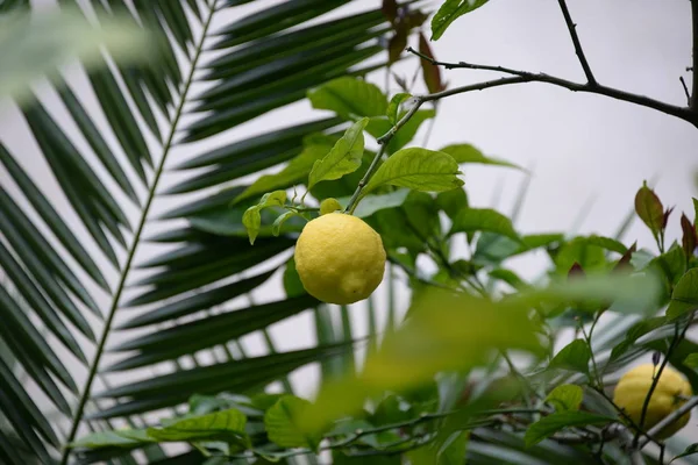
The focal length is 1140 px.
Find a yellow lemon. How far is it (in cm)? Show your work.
Pixel: (340, 258)
Edges: (311, 221), (368, 295)
Apparent size = sqrt((368 - 311)**2 + (295 - 221)**2) = 93 px
Real size ~ 7.0 cm
Depth = focal length * real size / apparent size = 1140 * 7.0 / 93 = 85.8 cm
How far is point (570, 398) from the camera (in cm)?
112.6
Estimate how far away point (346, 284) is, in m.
0.85
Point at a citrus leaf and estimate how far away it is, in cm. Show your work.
Pixel: (417, 171)
Edges: (374, 174), (457, 169)
Apparent size = sqrt((457 - 374)**2 + (174 - 169)**2) = 83 px
Real size ~ 6.4 cm
Depth = focal length * real size / apparent size = 1140 * 6.4 / 83 = 87.9 cm
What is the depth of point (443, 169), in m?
0.86
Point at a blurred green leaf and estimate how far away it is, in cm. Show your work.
Pixel: (428, 350)
Edges: (303, 417), (524, 308)
Apparent size = sqrt((524 - 303)**2 + (417 - 308)**2) = 246 px
Real size ~ 10.3 cm
Depth = focal length * real size / apparent size = 1140 * 10.3 / 246 = 47.7 cm
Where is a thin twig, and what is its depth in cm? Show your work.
Pixel: (556, 83)
Edges: (407, 50), (693, 113)
Apparent size = sqrt((693 - 407)**2 + (113 - 50)**2) = 293 px
Real size ~ 22.3 cm
Depth = focal length * real size / apparent size = 1140 * 22.3 / 293 = 86.8 cm
